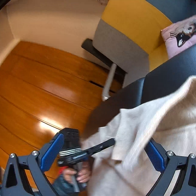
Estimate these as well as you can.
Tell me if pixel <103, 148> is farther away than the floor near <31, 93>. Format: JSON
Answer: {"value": false}
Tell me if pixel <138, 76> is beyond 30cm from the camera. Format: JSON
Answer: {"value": true}
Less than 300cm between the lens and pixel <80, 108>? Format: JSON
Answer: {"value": true}
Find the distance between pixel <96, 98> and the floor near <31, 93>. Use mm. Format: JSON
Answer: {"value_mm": 895}
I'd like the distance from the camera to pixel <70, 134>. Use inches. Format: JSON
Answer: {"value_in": 11.1}
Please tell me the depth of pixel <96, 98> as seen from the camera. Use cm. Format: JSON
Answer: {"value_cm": 124.7}
